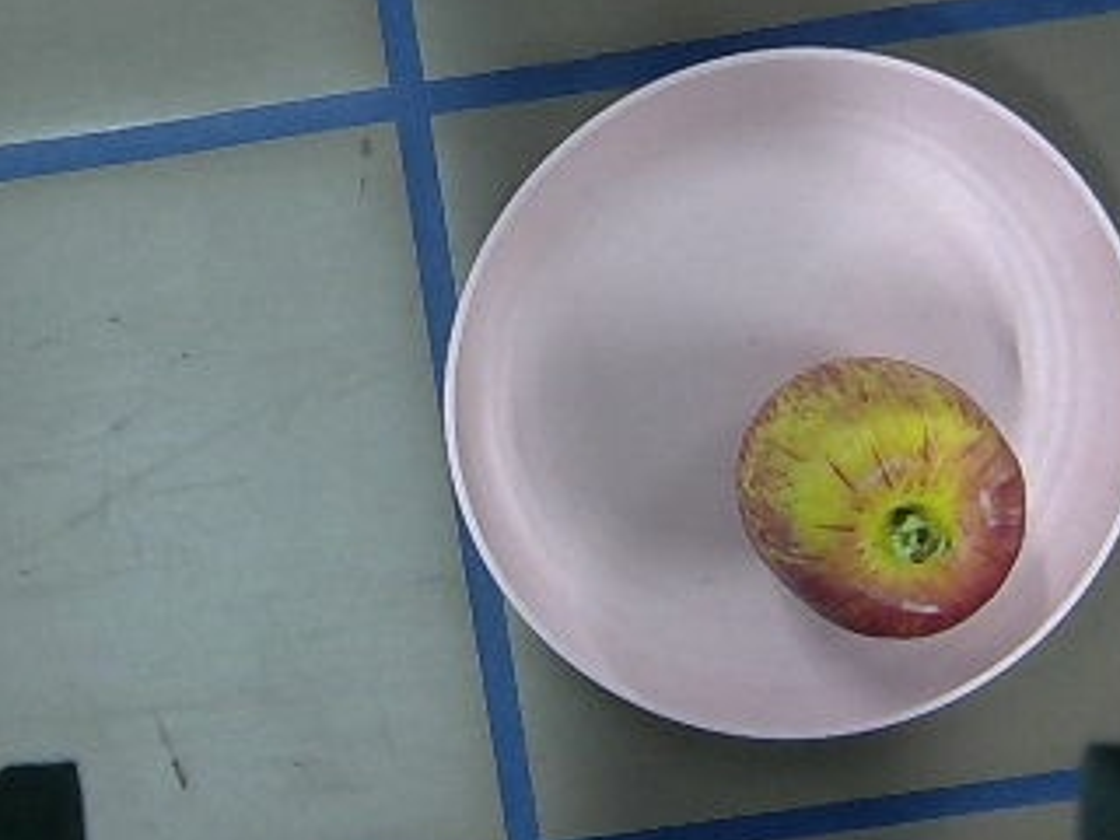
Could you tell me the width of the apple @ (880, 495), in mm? I'd say 74 mm.
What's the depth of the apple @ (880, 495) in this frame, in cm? Roughly 41.2 cm.
